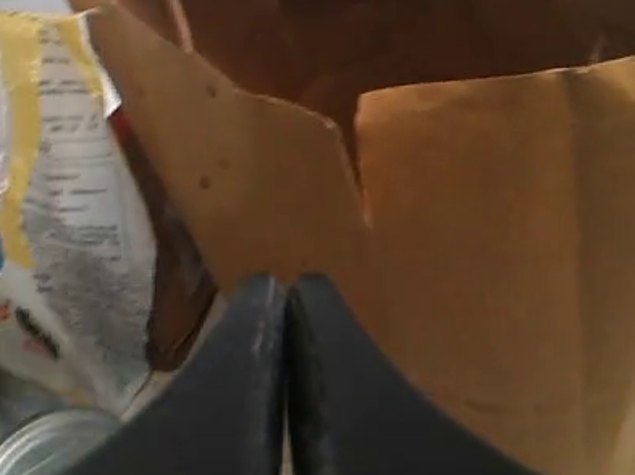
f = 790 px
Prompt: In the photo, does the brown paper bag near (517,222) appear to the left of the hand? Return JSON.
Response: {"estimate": false}

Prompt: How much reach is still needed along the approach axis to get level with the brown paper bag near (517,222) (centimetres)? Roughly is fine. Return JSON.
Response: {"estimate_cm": 13}

